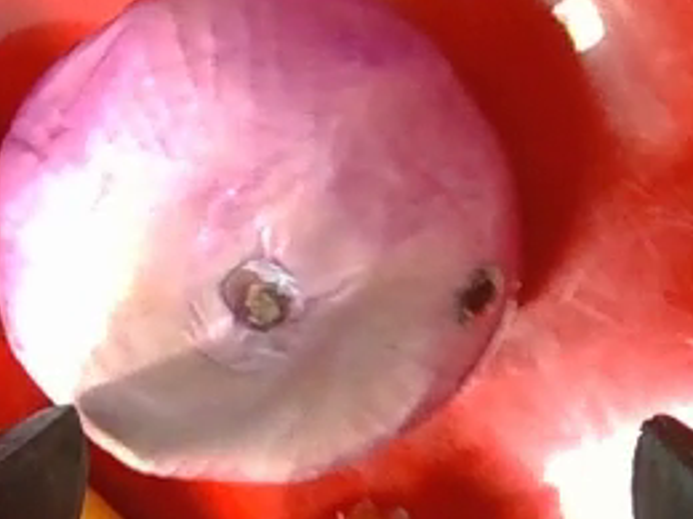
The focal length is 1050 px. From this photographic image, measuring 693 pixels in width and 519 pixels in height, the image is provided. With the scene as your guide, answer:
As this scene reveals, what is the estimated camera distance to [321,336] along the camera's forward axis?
0.461ft

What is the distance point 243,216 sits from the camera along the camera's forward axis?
136 millimetres

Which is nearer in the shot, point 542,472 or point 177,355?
point 177,355

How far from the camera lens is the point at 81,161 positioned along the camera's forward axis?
142mm

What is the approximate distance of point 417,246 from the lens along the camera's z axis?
0.140 meters

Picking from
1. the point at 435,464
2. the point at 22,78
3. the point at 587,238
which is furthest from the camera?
the point at 22,78

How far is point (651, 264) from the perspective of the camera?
0.169 meters

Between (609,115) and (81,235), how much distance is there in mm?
84

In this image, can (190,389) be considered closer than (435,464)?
Yes

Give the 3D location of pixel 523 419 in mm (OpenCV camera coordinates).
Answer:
(33, 29, 190)

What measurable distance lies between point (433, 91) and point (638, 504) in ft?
0.208

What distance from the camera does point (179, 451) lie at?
14.8 cm

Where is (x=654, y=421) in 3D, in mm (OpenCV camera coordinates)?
(41, 22, 137)

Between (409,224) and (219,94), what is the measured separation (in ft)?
0.098

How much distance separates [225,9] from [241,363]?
0.048 meters

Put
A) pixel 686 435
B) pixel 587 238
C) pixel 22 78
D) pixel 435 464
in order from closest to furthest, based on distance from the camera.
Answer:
pixel 686 435
pixel 587 238
pixel 435 464
pixel 22 78

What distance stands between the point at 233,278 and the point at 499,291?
0.130 feet

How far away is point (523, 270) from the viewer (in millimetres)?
182

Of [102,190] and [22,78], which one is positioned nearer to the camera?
[102,190]

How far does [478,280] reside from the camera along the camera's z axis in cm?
14.6

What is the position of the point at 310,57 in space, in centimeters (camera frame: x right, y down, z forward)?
(-0.5, -2.7, 14.0)

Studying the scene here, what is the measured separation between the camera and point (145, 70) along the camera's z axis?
141 millimetres
